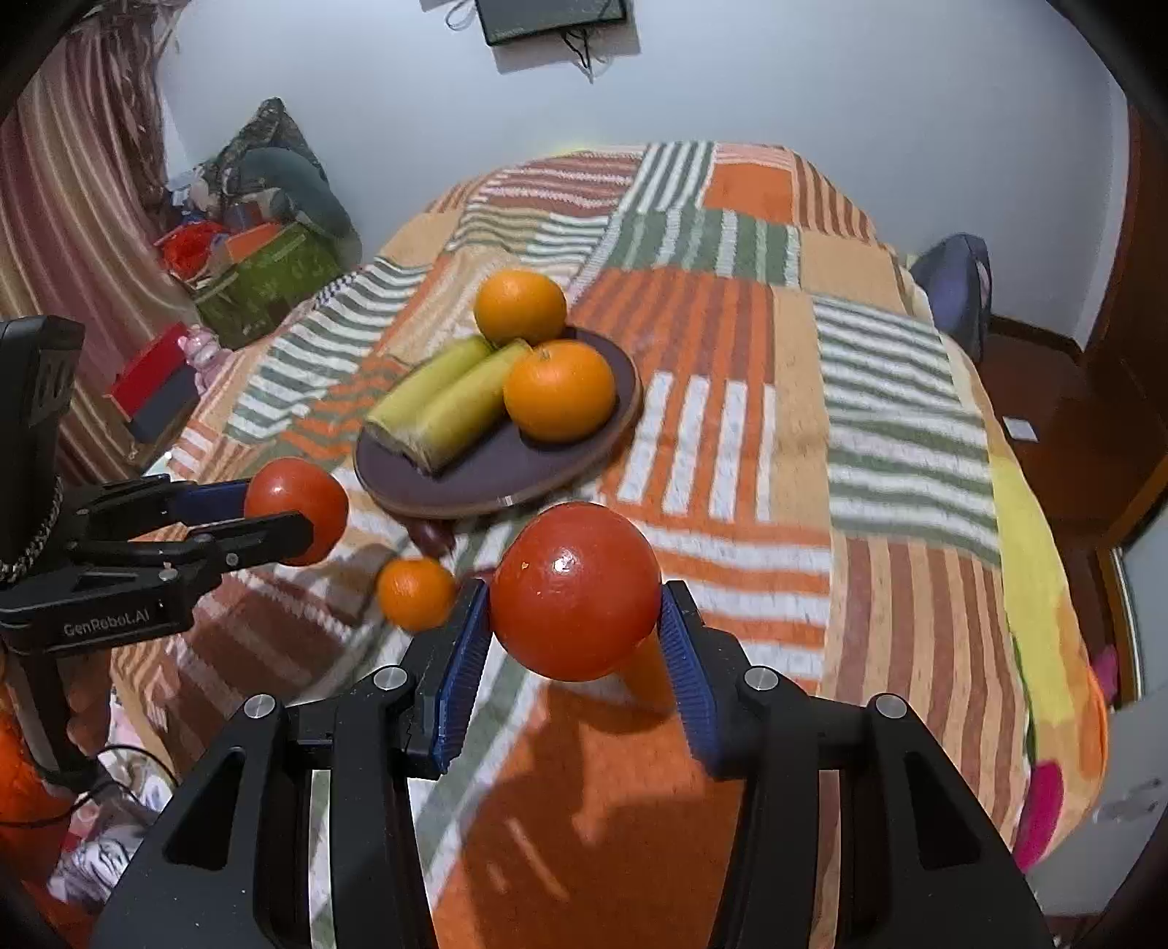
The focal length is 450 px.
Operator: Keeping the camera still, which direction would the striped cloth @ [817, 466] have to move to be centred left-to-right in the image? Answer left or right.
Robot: left
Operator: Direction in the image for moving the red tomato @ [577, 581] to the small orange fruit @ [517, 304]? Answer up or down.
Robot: up
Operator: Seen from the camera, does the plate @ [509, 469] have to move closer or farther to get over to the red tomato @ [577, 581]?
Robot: closer
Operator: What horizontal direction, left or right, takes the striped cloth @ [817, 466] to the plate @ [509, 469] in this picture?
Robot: left
